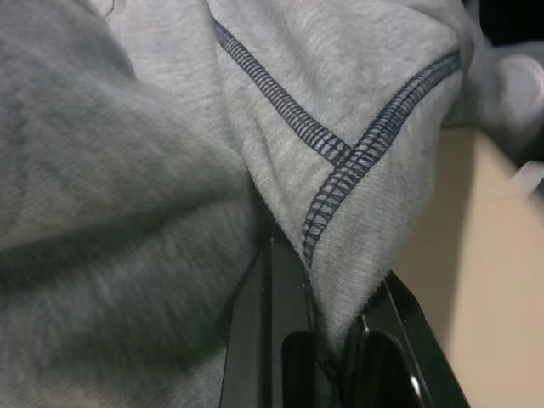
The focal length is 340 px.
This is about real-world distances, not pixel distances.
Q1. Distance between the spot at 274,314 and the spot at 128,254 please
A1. Looks like 3.0 centimetres.

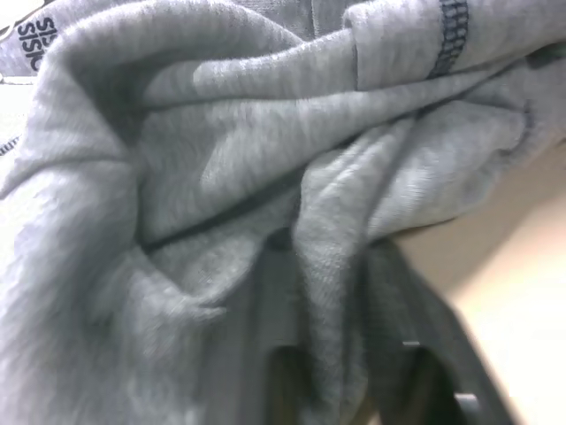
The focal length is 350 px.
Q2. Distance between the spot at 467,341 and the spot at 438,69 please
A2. Looks like 6.6 centimetres.

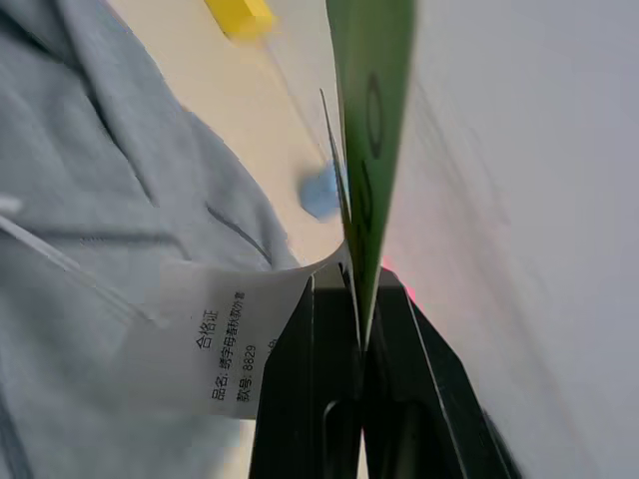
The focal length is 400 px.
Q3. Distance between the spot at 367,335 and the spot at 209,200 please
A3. Looks like 27.3 centimetres.

